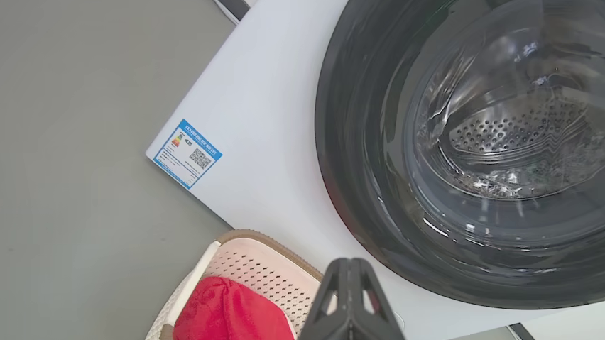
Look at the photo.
The blue-bordered label at (187, 155) has a width of 7.0 centimeters.
The estimated distance from the appliance at (247, 108) to the blue-bordered label at (187, 155) is 14.8 centimeters.
